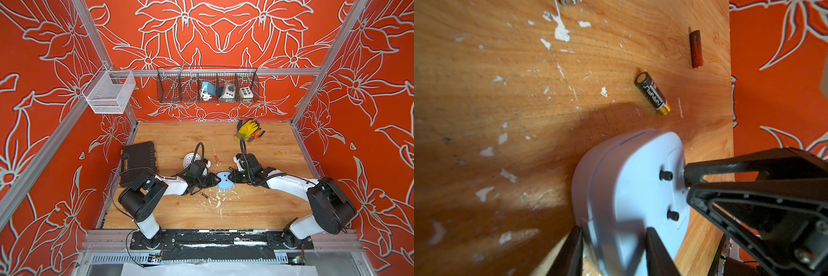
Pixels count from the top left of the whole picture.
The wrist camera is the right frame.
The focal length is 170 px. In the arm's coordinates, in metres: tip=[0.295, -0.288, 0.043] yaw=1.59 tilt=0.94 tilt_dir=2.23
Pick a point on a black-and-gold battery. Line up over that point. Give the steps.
Black-and-gold battery: at (652, 93)
Spot straight below the gripper: (618, 235)
Offset right in the image ≈ 0.062 m
Offset up in the image ≈ 0.094 m
Image right, in the arm's axes = (cos(yaw), sin(yaw)) = (cos(1.59), sin(1.59)) = (-0.019, 1.000)
Image up, in the arm's axes = (-sin(yaw), cos(yaw)) = (-1.000, -0.019)
Move = offset right * image right + offset up * image up = 0.062 * (-0.019, 1.000) + 0.094 * (-1.000, -0.019) = (-0.095, 0.060) m
Goal = tip + move = (0.295, -0.288) + (-0.095, 0.060) = (0.200, -0.228) m
Distance to move = sqrt((-0.095)^2 + 0.060^2) = 0.112 m
Lined up to begin with (within 0.02 m)? 0.112 >= 0.02, so no
